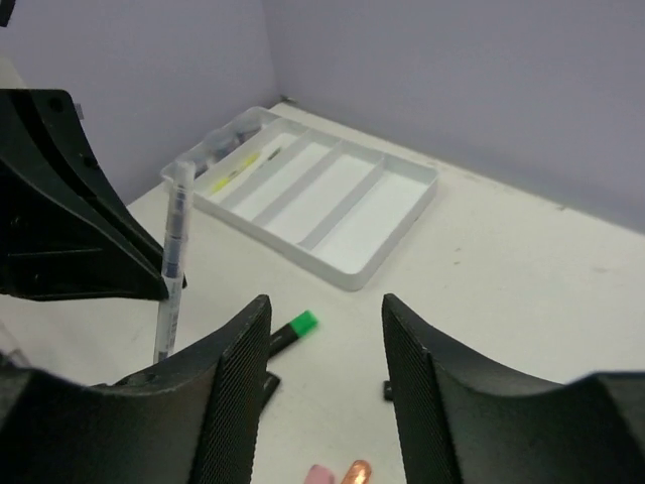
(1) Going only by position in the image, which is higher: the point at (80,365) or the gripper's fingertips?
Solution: the gripper's fingertips
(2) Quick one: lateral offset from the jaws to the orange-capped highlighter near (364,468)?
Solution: 37mm right
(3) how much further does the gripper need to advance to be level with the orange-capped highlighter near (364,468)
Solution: 6mm
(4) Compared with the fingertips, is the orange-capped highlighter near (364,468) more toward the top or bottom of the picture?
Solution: bottom
